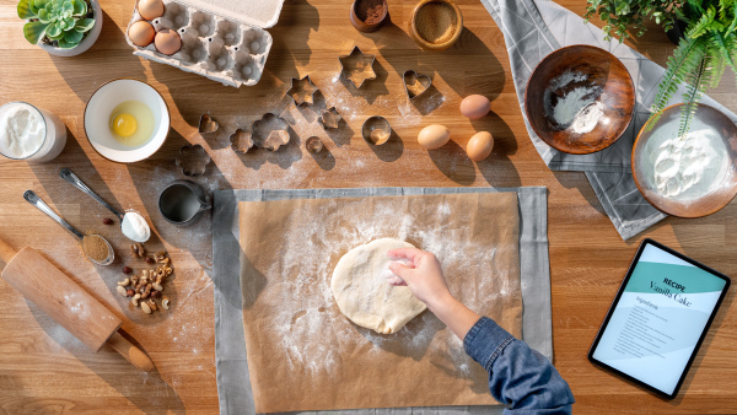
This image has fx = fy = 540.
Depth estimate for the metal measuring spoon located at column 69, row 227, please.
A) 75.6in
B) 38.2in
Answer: B
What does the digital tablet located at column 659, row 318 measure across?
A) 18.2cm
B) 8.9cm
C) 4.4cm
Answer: A
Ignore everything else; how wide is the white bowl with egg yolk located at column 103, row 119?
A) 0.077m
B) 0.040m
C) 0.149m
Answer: C
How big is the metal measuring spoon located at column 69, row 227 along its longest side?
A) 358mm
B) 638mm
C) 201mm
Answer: C
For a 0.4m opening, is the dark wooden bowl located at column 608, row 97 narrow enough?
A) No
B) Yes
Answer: B
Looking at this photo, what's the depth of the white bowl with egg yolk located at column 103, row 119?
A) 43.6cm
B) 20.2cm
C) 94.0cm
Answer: C
